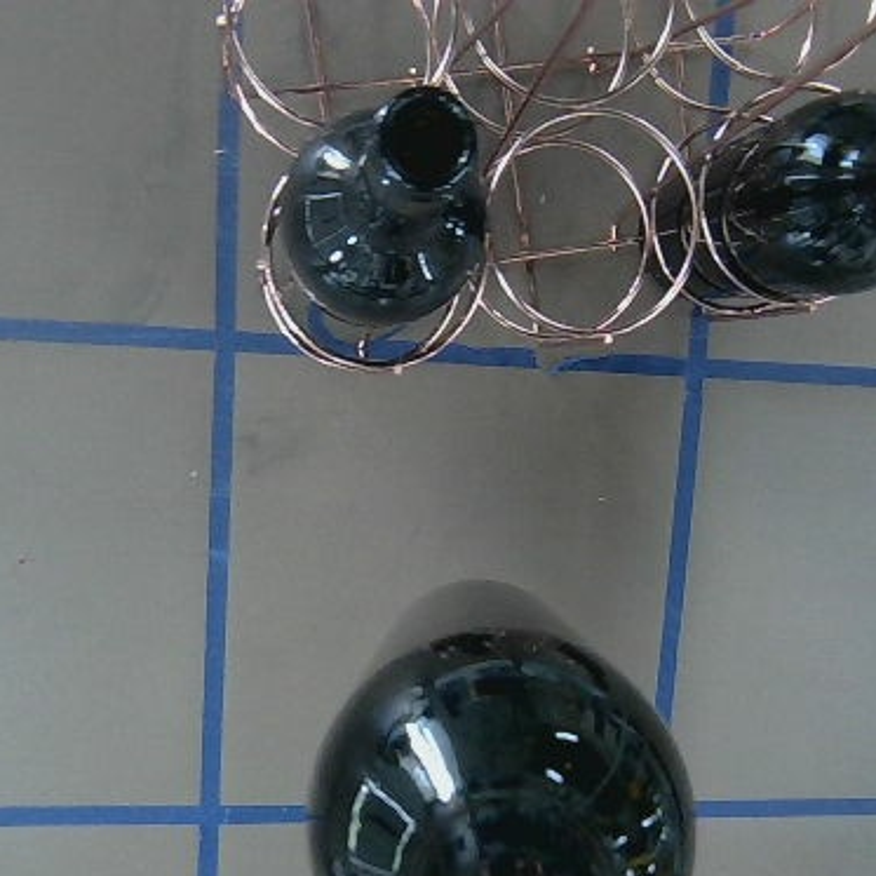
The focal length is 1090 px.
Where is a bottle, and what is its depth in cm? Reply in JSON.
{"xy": [395, 174], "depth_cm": 27.4}
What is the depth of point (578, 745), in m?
0.191
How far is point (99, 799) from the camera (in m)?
0.546
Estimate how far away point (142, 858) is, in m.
0.555
